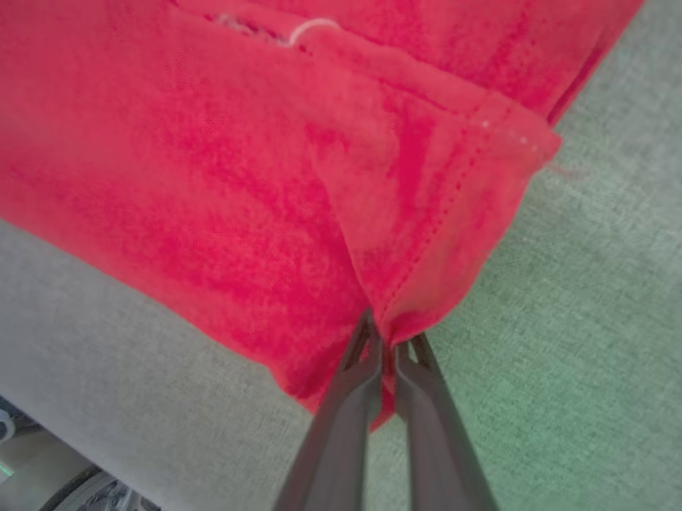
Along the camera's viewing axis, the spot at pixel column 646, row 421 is 86 millimeters out.
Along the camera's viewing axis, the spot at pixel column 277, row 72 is 89 millimeters out.
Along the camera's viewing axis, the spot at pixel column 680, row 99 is 73 millimeters out.
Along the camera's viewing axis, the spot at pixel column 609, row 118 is 77 millimeters out.
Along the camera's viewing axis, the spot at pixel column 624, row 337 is 84 millimeters out.
